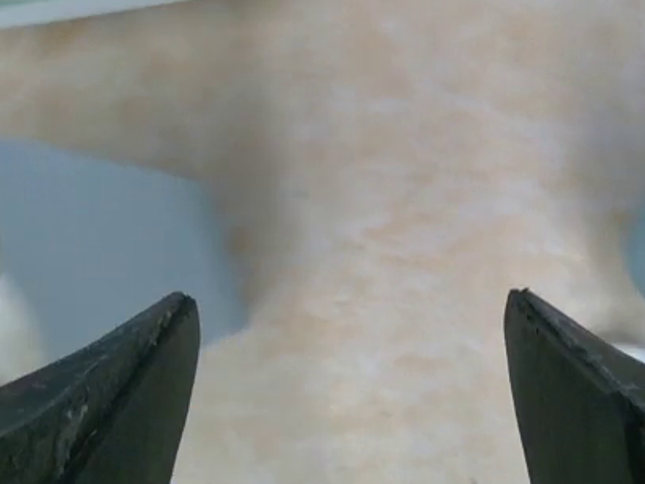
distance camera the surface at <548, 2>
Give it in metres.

About 0.468 metres.

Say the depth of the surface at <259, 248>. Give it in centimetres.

About 50.3 centimetres.

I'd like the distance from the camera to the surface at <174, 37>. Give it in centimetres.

About 51.2 centimetres.

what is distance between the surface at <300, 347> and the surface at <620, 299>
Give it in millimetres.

About 225 millimetres.

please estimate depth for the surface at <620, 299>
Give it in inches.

About 18.2 inches.

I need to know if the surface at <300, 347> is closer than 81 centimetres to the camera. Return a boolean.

True

